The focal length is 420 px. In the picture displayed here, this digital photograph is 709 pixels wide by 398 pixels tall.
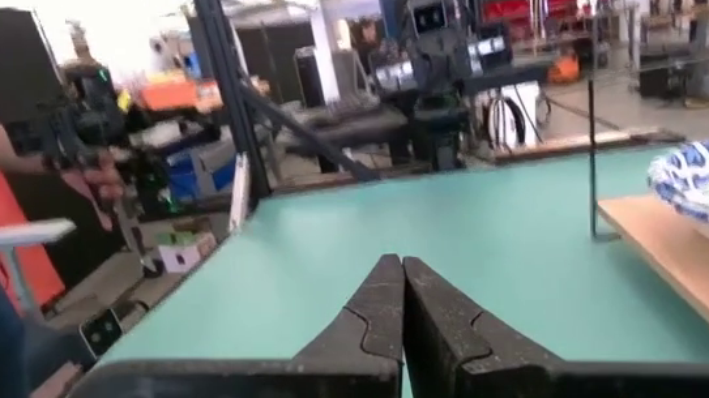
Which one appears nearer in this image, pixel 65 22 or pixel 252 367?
pixel 252 367

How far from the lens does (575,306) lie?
38.4cm

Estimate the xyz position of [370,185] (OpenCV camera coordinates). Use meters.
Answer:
(0.031, -0.026, 0.838)

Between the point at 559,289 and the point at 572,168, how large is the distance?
1.237 feet

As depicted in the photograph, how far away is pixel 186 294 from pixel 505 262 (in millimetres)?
403

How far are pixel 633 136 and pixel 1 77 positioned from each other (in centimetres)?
347.3

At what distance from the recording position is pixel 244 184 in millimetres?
789

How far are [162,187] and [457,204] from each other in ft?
2.186

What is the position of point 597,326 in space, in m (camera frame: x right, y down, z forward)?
(0.207, 0.109, 0.354)

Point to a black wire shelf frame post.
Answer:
(592, 161)

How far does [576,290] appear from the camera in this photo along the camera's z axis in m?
0.406

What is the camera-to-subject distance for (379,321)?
0.227 ft

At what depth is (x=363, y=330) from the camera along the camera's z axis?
0.217ft

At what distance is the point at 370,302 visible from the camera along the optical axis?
0.078 metres

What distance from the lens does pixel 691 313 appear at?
34.7cm

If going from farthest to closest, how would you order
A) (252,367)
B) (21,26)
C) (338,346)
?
(21,26) > (338,346) > (252,367)

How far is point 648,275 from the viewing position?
404 millimetres

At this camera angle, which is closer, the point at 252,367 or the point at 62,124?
the point at 252,367
